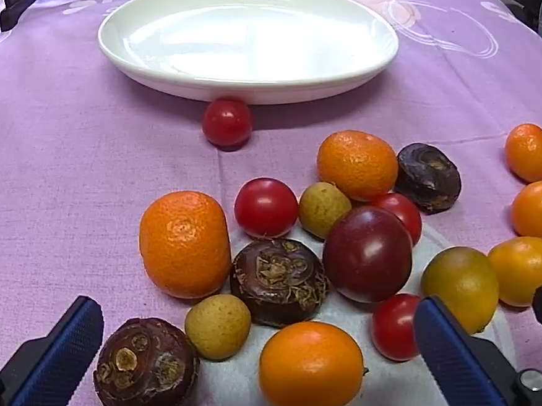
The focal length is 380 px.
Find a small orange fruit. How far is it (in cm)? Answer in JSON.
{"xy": [357, 163], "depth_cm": 19.0}
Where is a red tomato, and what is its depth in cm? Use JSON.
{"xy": [264, 202], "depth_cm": 18.0}
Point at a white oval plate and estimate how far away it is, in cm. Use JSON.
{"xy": [206, 40], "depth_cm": 32.9}
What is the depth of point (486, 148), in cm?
25.3
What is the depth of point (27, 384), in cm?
6.5
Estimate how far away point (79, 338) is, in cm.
9.3
